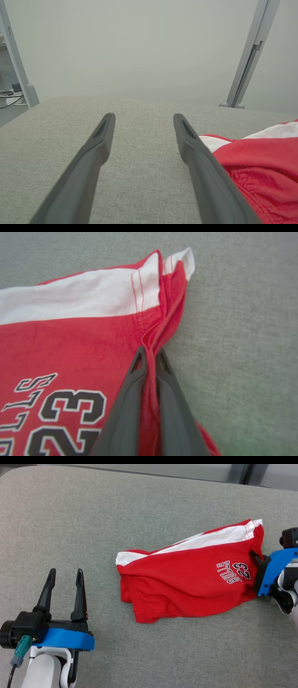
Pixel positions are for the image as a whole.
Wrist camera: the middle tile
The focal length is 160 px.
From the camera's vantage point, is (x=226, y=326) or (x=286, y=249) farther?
(x=286, y=249)

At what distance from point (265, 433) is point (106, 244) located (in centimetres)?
19.4

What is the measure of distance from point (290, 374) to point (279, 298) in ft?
0.174

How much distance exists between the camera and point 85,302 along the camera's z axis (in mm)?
121

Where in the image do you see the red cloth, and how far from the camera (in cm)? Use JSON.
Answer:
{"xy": [46, 350], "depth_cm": 11.2}

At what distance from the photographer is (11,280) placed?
0.152 metres

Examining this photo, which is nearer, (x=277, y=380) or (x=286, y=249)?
(x=277, y=380)

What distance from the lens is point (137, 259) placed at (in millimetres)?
136

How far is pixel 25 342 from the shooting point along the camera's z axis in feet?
0.382

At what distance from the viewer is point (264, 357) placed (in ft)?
0.287

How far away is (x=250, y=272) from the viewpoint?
0.114 metres

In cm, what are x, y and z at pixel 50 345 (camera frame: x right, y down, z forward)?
(-7.2, 0.1, 11.3)

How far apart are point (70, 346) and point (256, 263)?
0.155 m

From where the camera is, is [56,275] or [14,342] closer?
[14,342]

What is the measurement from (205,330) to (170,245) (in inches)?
3.65

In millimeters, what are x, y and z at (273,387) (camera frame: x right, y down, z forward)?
(67, 23, 81)

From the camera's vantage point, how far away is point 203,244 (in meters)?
0.135

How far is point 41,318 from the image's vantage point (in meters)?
0.122
